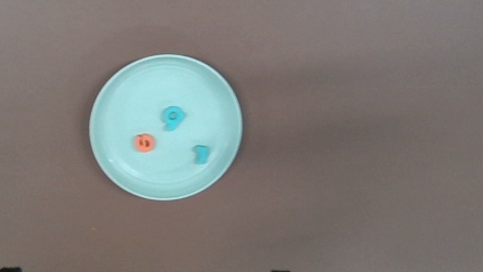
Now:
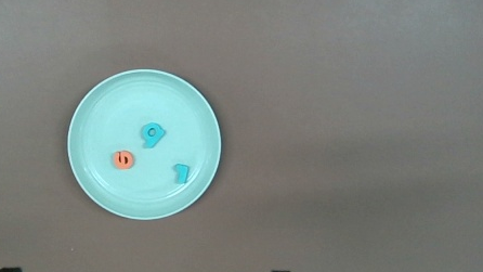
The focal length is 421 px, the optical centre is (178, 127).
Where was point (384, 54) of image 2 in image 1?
[399, 35]
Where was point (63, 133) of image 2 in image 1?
[83, 118]
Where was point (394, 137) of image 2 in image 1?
[402, 114]
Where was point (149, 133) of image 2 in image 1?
[170, 117]
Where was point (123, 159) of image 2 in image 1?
[145, 143]
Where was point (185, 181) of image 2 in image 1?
[205, 161]
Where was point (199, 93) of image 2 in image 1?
[222, 77]
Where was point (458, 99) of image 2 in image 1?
[463, 77]
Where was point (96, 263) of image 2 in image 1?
[118, 241]
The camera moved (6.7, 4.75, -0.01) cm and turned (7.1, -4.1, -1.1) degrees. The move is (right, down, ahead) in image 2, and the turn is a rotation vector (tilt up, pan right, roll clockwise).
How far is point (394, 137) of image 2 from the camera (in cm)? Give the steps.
Same point in image 1: (402, 114)
Lens distortion: small
With the camera's turn undone = (402, 114) rotated by (-7.1, 4.1, 1.1) degrees = (443, 172)
Disparity in x = 443 - 394 = 49 px
Pixels from centre = 443 - 178 = 265 px
Depth = (focal length * move right - pixels from centre * move ahead) / disparity = (421 * 6.7 - 265 * (-0.01)) / 49 = (2820.7 - (-2.65)) / 49 = 2823.35 / 49 = 57.6 cm
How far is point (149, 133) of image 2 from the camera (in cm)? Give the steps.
Same point in image 1: (170, 117)
Lens distortion: small
With the camera's turn undone = (170, 117) rotated by (-7.1, 4.1, 1.1) degrees = (200, 169)
Disparity in x = 200 - 149 = 51 px
Pixels from centre = 200 - 178 = 22 px
Depth = (focal length * move right - pixels from centre * move ahead) / disparity = (421 * 6.7 - 22 * (-0.01)) / 51 = (2820.7 - (-0.22)) / 51 = 2820.92 / 51 = 55.3 cm
